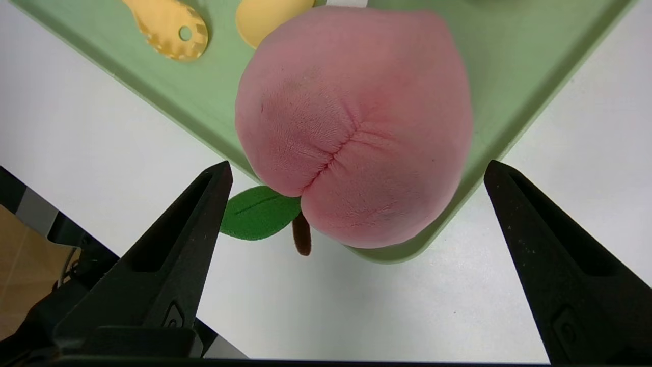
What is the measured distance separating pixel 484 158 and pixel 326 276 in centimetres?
13.4

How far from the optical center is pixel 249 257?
252mm

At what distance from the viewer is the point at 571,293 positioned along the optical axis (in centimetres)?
7.8

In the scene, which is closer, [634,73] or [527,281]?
[527,281]

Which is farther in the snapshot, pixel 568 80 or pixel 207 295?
pixel 207 295

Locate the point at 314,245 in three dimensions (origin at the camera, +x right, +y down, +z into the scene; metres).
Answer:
(-0.010, 0.042, 0.241)

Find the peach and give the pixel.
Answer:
(351,122)

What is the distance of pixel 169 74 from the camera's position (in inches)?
9.33

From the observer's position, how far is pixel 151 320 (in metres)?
0.069

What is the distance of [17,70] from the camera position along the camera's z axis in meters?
0.262

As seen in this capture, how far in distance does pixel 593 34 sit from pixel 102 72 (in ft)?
1.073

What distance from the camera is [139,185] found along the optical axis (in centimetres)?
25.9

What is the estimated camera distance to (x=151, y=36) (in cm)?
22.0

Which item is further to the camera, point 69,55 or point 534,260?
point 69,55

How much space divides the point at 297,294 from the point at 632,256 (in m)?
0.219

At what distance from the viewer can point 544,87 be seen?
196 millimetres

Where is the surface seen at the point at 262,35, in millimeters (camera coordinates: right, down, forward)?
(-43, -98, 211)

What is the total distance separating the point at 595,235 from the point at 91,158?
364 mm
